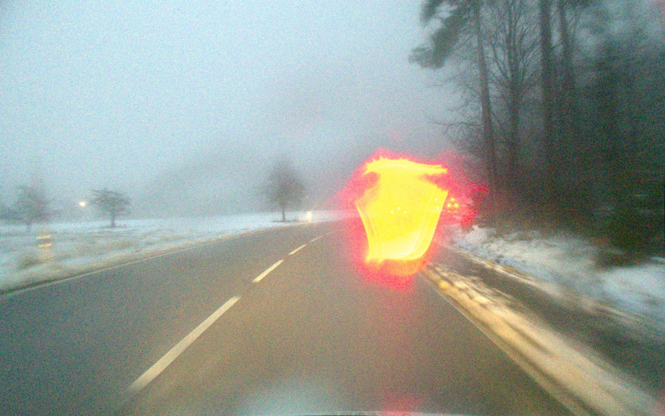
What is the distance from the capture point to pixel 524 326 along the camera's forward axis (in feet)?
23.0

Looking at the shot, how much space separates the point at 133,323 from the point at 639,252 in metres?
10.8

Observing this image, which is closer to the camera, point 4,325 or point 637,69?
point 4,325

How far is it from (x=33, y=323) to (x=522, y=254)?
1494 centimetres

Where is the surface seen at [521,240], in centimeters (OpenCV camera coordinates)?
(673, 126, 2045)

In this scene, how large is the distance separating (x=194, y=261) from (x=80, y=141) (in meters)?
3.88

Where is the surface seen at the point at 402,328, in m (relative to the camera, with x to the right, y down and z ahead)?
(0.82, 1.50, 7.14)

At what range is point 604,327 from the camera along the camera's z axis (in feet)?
22.6

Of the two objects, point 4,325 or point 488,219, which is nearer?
point 4,325

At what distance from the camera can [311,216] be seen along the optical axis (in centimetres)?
4815

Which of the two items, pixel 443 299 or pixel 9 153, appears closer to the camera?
pixel 443 299

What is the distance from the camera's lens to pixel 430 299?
958 cm

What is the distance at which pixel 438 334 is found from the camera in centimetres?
687

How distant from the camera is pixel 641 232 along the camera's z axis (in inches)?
479

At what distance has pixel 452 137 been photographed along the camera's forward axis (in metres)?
40.9

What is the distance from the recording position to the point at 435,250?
18.0 meters

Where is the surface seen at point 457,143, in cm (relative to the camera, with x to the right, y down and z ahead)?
(886, -431, 4156)

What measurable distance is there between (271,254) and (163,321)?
956 cm

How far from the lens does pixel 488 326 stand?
24.3ft

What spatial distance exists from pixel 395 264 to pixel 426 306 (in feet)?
20.4

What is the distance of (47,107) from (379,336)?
28.6 feet

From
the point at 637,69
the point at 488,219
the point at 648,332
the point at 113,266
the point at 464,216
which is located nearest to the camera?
the point at 648,332

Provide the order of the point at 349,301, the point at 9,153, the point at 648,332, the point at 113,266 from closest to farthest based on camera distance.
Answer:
1. the point at 648,332
2. the point at 349,301
3. the point at 9,153
4. the point at 113,266
